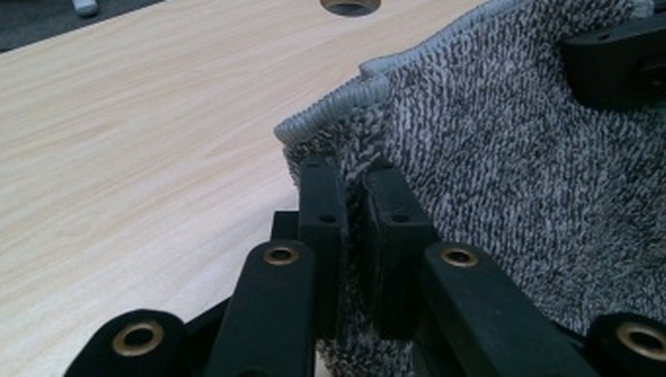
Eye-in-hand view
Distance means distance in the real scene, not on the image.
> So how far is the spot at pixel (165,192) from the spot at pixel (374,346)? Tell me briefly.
Straight line: 170 millimeters.
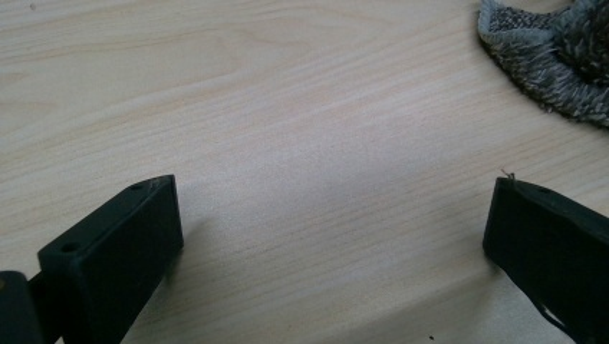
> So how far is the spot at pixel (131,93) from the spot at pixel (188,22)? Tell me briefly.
Straight line: 45 millimeters.
